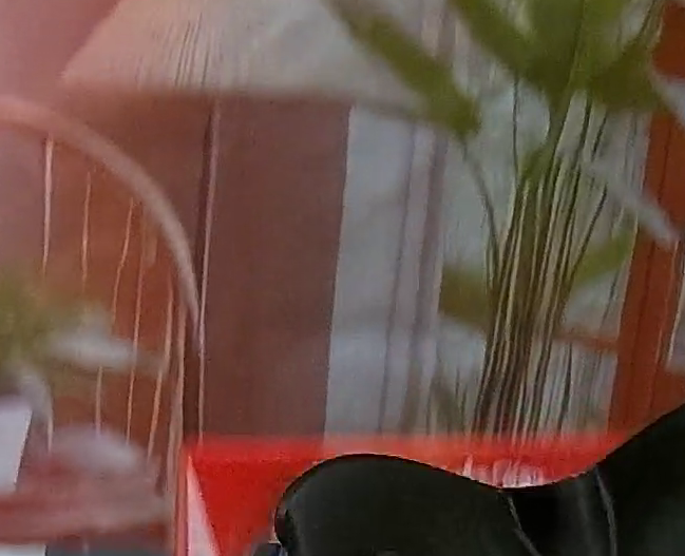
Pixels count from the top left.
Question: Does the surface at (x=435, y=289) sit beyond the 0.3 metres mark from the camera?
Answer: yes

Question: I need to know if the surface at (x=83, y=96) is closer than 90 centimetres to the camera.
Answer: yes

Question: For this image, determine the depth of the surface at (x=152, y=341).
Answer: ~61 centimetres

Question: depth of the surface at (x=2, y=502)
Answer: ~61 centimetres

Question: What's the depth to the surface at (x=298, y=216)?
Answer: ~61 centimetres

